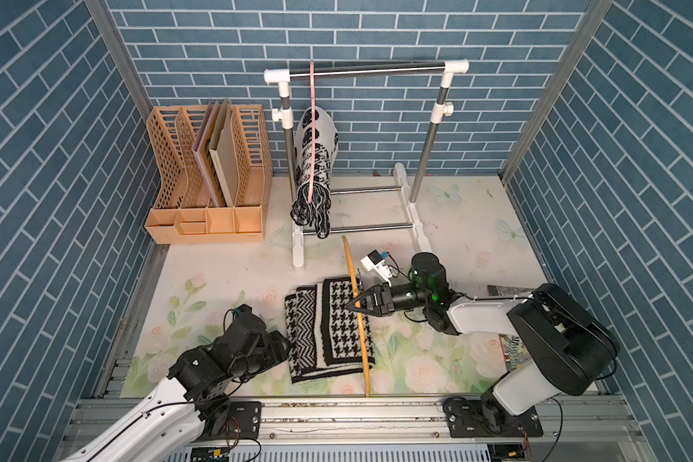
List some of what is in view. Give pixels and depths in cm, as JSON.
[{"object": "white and steel clothes rack", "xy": [417, 225], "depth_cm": 105.2}, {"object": "beige folder", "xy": [224, 156], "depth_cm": 89.6}]
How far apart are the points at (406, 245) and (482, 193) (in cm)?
37.1
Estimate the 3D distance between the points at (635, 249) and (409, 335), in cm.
53.4
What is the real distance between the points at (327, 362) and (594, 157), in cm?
82.5
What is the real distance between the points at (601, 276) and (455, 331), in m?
0.457
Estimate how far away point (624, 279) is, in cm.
77.3
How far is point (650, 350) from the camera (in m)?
0.713
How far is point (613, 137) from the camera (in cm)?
80.5
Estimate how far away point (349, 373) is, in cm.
79.7
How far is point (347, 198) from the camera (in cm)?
116.0
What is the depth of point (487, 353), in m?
0.849
